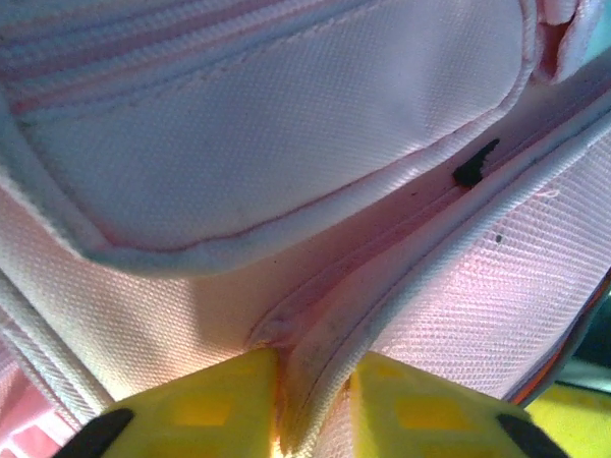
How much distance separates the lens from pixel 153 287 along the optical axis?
0.254ft

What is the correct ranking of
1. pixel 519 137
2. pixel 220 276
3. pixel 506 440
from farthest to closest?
pixel 519 137
pixel 220 276
pixel 506 440

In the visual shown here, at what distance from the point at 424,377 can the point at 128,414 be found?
0.05 meters

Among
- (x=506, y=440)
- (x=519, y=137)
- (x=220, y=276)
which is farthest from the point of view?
(x=519, y=137)

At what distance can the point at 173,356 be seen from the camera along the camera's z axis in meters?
0.09

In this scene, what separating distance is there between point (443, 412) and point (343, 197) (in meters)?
0.04

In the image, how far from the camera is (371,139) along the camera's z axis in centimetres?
8.2

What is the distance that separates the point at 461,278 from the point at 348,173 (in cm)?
4.7

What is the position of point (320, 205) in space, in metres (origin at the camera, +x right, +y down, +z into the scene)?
(0.003, -0.005, 0.081)

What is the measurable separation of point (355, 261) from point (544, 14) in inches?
3.07

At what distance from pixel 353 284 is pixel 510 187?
49 millimetres

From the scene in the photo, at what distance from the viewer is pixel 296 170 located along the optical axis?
0.08m

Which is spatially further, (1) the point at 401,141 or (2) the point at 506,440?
(1) the point at 401,141

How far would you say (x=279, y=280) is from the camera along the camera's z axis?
0.284 ft

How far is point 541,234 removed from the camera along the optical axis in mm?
119

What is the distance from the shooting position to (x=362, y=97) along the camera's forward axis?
0.08 metres

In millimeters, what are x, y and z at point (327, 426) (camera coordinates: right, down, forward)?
(5, 44, 88)

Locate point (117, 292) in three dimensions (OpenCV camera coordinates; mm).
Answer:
(-36, 12, 76)

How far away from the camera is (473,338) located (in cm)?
11.8

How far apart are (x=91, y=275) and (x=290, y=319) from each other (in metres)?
0.04

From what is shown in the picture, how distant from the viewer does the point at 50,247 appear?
0.07 m

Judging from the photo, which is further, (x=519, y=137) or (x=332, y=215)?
(x=519, y=137)
